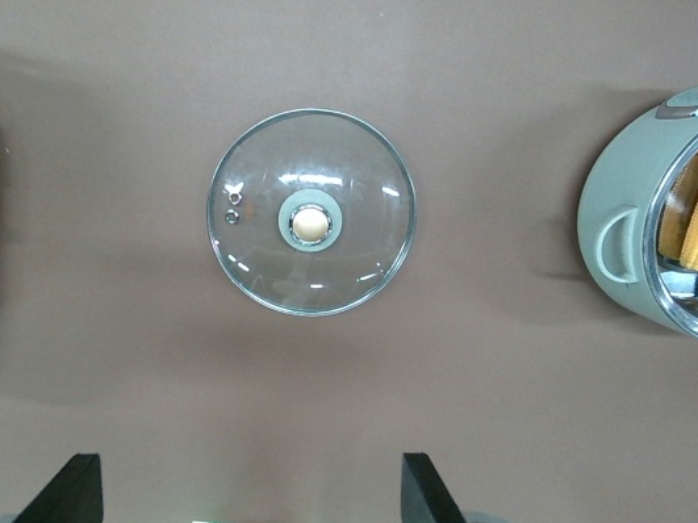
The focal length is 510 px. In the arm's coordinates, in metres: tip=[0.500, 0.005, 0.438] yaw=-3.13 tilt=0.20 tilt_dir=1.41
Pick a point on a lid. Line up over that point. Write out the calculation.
Lid: pixel (312, 197)
Where the gripper would land: (288, 222)
Error right in the image ~ 0.026 m
Error up in the image ~ 0.027 m
Image right, in the arm's axes = (cos(yaw), sin(yaw)) = (cos(-3.13), sin(-3.13)) = (-1.000, -0.012)
Image up, in the arm's axes = (-sin(yaw), cos(yaw)) = (0.012, -1.000)
Move = error right * image right + error up * image up = 0.026 * (-1.000, -0.012) + 0.027 * (0.012, -1.000) = (-0.026, -0.027) m
Goal = tip + move = (0.500, 0.005) + (-0.026, -0.027) = (0.474, -0.022) m
Length of the move = sqrt((-0.026)**2 + (-0.027)**2) = 0.037 m
Lined up before moving (within 0.02 m)? 0.037 >= 0.02, so no
